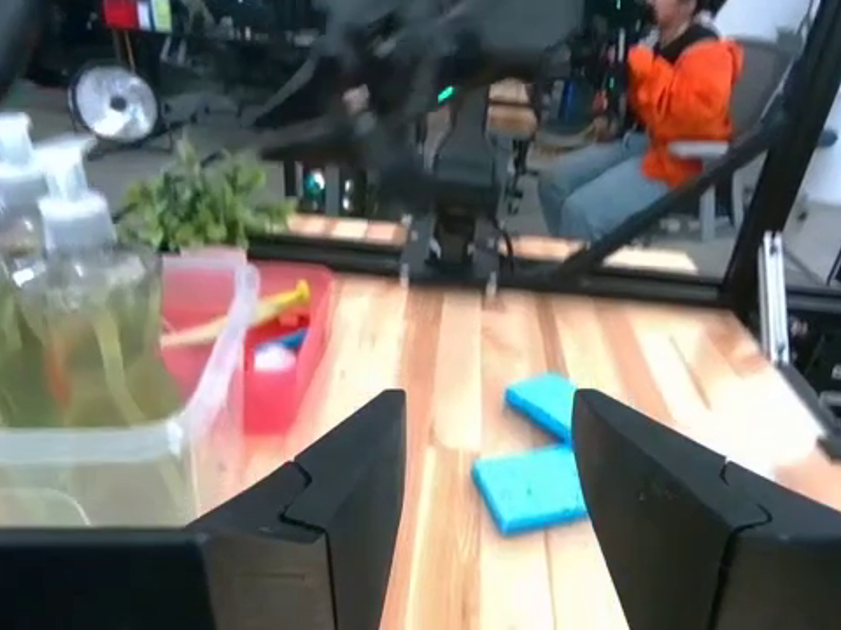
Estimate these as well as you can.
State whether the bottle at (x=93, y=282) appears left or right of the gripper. The answer is left.
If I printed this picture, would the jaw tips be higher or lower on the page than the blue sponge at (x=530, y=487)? The jaw tips are higher in the picture.
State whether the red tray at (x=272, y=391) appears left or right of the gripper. The answer is left.
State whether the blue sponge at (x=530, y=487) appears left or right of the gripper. The answer is right.
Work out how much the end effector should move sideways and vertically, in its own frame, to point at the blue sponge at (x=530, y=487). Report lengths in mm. Go 53 millimetres right and 199 millimetres down.
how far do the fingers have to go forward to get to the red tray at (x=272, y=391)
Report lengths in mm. 297 millimetres forward.
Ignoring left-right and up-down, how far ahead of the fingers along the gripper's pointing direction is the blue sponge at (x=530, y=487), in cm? About 24.8 centimetres along the axis.
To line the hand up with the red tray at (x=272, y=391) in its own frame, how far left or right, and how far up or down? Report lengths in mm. Go 142 millimetres left and 146 millimetres down.
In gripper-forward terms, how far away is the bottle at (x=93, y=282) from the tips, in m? Roughly 0.141 metres.
